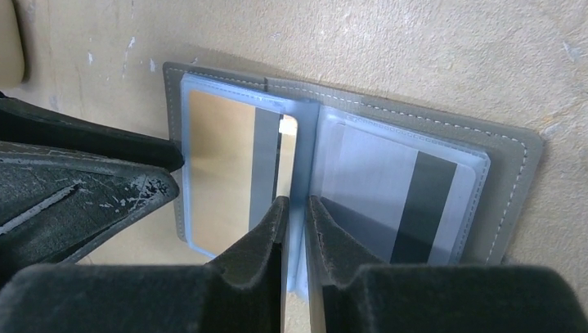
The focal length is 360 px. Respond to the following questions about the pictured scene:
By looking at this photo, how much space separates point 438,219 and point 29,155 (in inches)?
5.51

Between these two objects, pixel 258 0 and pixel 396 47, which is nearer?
pixel 396 47

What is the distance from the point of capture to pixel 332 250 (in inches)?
3.45

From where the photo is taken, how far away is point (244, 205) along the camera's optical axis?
0.166 m

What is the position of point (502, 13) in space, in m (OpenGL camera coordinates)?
(0.059, 0.044, -0.099)

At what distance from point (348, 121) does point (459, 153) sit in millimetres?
40

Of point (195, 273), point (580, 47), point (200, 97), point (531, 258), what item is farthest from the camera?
point (200, 97)

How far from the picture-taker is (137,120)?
0.226 metres

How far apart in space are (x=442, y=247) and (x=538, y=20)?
0.075m

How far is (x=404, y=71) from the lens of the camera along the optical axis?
12.0cm

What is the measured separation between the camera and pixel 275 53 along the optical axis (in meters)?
0.150

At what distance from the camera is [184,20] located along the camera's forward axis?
0.581 ft

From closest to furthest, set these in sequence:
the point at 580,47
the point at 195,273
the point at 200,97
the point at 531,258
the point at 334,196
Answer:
1. the point at 195,273
2. the point at 580,47
3. the point at 531,258
4. the point at 334,196
5. the point at 200,97

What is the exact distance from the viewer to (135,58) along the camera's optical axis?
0.690ft

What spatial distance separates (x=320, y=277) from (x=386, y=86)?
80 millimetres

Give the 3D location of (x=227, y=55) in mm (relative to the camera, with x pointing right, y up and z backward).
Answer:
(-31, 52, -166)

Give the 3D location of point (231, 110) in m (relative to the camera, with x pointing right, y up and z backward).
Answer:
(-0.027, 0.024, -0.154)

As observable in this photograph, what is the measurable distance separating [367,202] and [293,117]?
0.141ft

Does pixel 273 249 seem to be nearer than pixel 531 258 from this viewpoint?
Yes

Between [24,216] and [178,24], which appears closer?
[24,216]

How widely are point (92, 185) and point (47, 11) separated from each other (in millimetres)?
206

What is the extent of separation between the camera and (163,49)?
0.193 meters

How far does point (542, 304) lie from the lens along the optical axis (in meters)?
0.031
